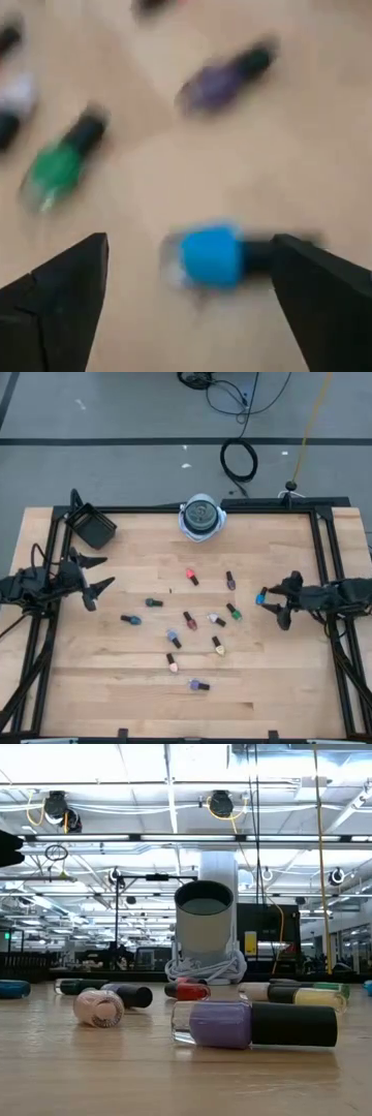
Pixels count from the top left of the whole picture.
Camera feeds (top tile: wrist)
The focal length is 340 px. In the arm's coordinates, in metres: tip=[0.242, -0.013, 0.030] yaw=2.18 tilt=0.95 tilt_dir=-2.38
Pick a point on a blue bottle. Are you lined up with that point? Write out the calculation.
Blue bottle: pixel (212, 254)
Where the gripper would land if it went straight down: (195, 272)
Gap right in the picture ≈ 0.008 m
Gap up in the picture ≈ 0.006 m
Picture right, in the arm's axes = (cos(yaw), sin(yaw)) = (cos(2.18), sin(2.18)) = (-0.572, 0.820)
Picture up, in the arm's axes = (-sin(yaw), cos(yaw)) = (-0.820, -0.572)
Move = gap right × picture right + gap up × picture up = 0.008 × (-0.572, 0.820) + 0.006 × (-0.820, -0.572) = (-0.009, 0.003) m
Goal = tip + move = (0.242, -0.013) + (-0.009, 0.003) = (0.233, -0.010) m
Distance to move = √((-0.009)² + 0.003²) = 0.009 m
Lined up (within 0.02 m)? 0.009 < 0.02, so yes
